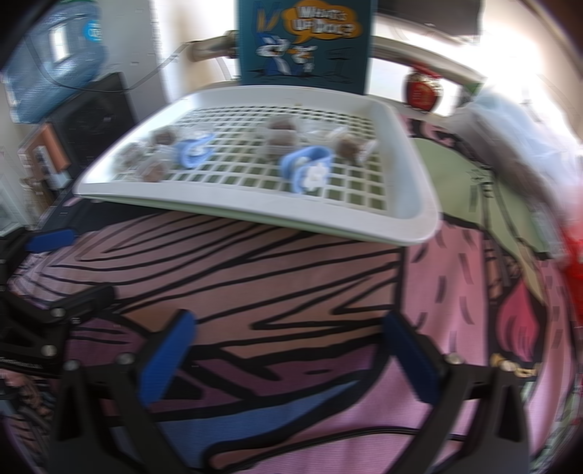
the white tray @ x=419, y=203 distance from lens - 118 mm
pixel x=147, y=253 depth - 137 mm
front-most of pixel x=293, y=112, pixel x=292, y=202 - pixel x=292, y=202
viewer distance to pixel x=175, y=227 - 151 mm
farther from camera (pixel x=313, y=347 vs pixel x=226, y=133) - pixel x=226, y=133
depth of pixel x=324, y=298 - 119 mm
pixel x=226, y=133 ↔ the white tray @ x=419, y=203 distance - 204 mm
